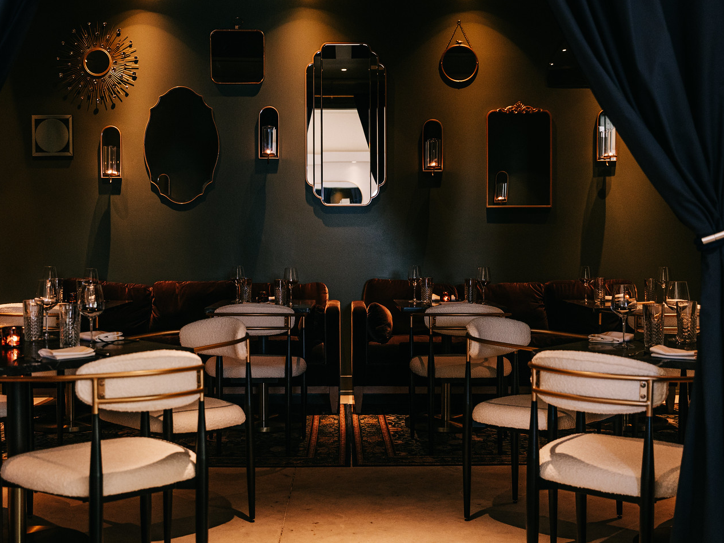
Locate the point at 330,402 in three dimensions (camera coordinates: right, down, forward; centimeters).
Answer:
(-24, 101, 528)

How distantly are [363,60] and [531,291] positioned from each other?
8.39 feet

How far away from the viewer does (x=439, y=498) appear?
345 cm

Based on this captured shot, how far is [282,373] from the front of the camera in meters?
4.11

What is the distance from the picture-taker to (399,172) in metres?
6.23

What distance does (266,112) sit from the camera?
6.14 m

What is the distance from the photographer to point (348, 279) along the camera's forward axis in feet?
20.5

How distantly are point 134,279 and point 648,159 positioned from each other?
16.9ft

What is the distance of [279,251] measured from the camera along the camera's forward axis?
6.23 meters

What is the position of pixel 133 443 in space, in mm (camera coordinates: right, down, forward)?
(-816, 614, 2432)

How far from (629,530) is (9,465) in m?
2.55

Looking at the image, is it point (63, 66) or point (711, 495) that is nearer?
point (711, 495)

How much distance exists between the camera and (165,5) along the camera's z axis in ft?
20.1

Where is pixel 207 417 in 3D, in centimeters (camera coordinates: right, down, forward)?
(-64, 61, 284)

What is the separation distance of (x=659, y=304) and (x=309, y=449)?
231cm

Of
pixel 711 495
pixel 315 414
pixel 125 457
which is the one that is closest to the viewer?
pixel 711 495

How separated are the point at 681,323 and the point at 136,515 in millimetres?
2633

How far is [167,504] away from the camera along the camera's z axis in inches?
109

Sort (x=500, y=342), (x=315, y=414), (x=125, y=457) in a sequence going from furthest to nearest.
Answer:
(x=315, y=414), (x=500, y=342), (x=125, y=457)

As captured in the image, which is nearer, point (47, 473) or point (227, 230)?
point (47, 473)

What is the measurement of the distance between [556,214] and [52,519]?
15.9 feet

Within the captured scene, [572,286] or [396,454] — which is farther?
[572,286]

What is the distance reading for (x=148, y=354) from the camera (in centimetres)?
223
